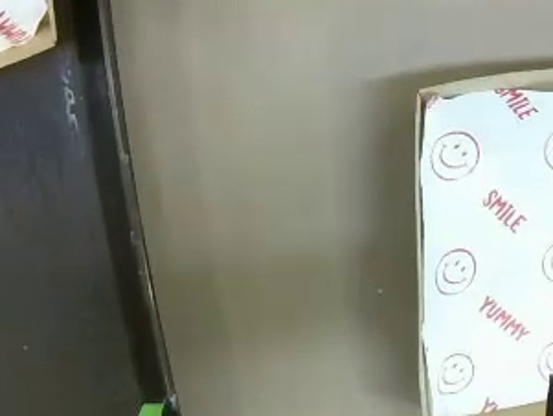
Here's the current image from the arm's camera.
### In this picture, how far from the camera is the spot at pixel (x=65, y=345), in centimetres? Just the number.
23.9

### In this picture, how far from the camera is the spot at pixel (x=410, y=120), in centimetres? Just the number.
22.5

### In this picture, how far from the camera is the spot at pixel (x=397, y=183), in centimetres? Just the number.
23.0

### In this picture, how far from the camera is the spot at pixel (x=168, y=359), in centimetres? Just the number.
24.0

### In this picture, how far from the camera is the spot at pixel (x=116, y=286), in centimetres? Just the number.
23.4

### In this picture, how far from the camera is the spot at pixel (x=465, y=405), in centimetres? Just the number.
25.2

